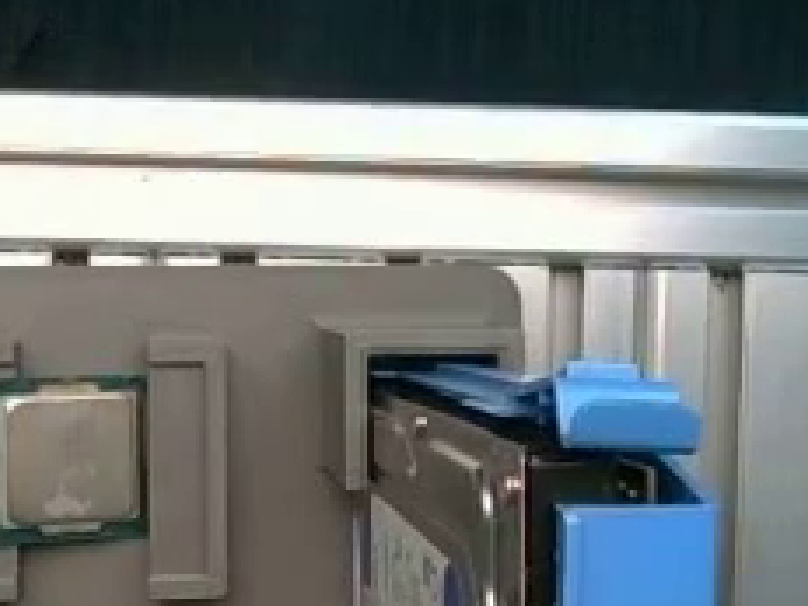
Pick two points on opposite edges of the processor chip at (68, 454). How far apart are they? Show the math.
Actual span ~ 3.7 cm
Edge pixels: (68, 380), (68, 541)
Span in the image = 541 - 380 = 161 px
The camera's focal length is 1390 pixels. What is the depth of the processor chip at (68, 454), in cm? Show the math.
Distance from the camera = focal length * actual span / span in the image = 1390 * 3.7 / 161 = 31.9 cm
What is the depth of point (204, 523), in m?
0.32
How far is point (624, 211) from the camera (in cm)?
33.7
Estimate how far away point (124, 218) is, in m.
0.33
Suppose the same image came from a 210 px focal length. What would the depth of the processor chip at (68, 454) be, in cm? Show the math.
Distance from the camera = focal length * actual span / span in the image = 210 * 3.7 / 161 = 4.8 cm
